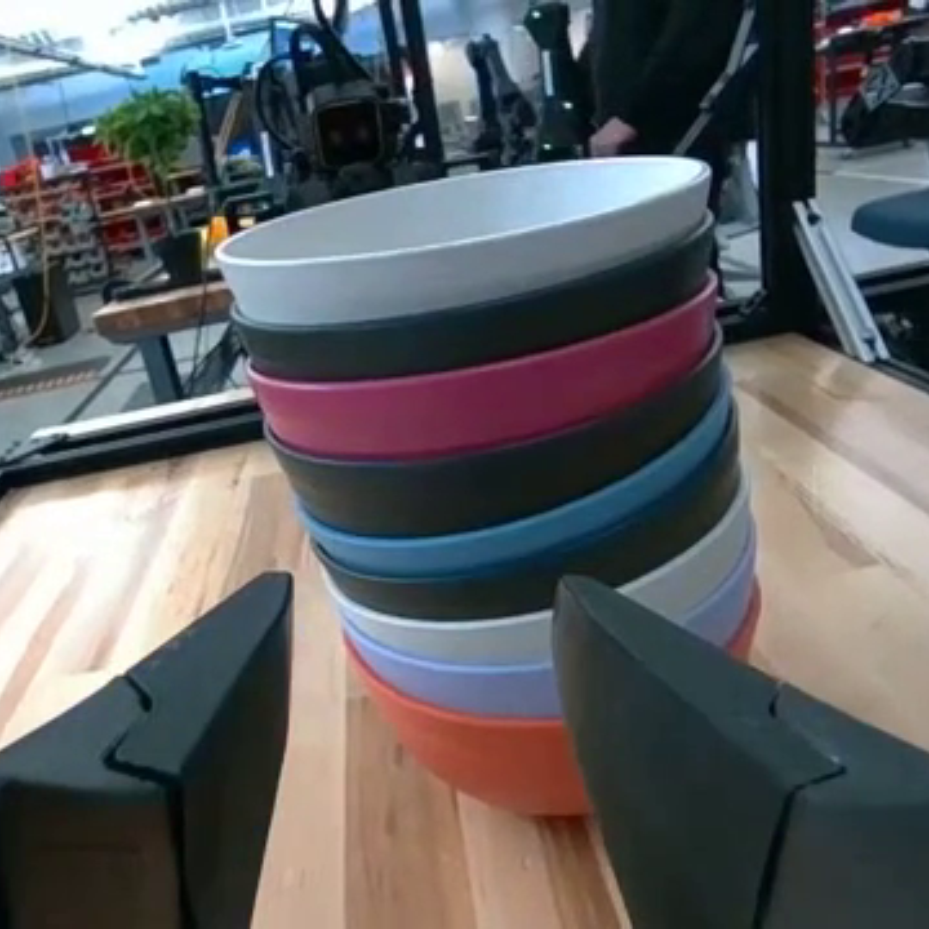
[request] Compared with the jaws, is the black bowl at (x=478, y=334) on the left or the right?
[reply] right
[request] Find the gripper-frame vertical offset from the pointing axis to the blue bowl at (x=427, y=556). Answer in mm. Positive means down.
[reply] +48
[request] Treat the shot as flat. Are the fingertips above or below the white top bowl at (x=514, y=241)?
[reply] below
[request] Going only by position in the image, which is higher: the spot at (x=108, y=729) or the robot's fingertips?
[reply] the robot's fingertips
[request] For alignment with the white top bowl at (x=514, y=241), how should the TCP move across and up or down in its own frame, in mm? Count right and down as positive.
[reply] [+25, -39]
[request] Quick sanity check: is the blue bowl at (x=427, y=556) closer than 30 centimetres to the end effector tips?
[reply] yes
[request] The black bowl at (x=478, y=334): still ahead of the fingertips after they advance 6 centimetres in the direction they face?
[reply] yes
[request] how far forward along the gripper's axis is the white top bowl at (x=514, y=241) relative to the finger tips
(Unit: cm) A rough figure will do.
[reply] 10
